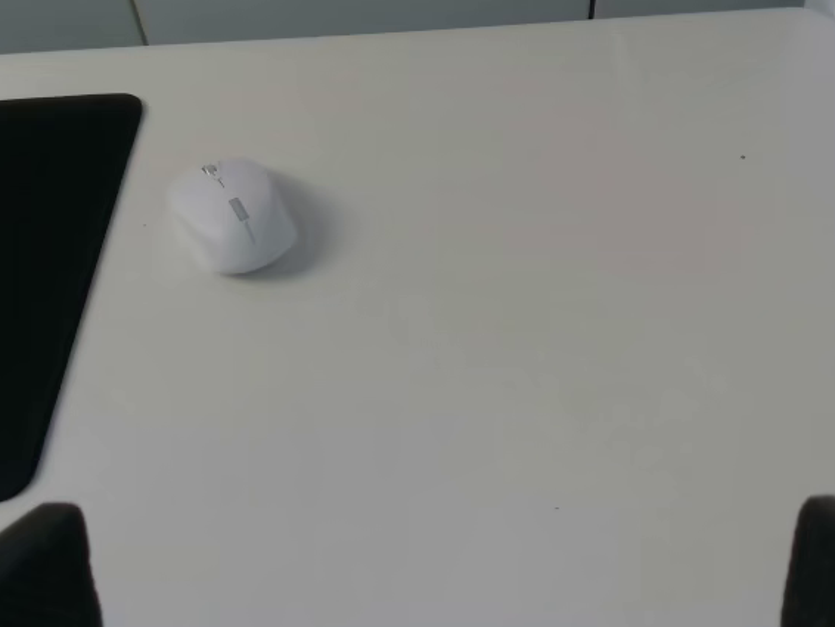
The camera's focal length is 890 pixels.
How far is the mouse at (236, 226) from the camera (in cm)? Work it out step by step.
Physical size ≈ 6.8 cm
Opposite edges: (210, 164), (255, 268)
Apparent size = √((255 − 210)² + (268 − 164)²) = 113 px
Depth = focal length × physical size ÷ apparent size = 890 × 6.8 ÷ 113 = 53.6 cm
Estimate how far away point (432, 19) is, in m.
0.754
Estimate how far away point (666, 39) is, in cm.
62.6
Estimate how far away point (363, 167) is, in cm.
56.0
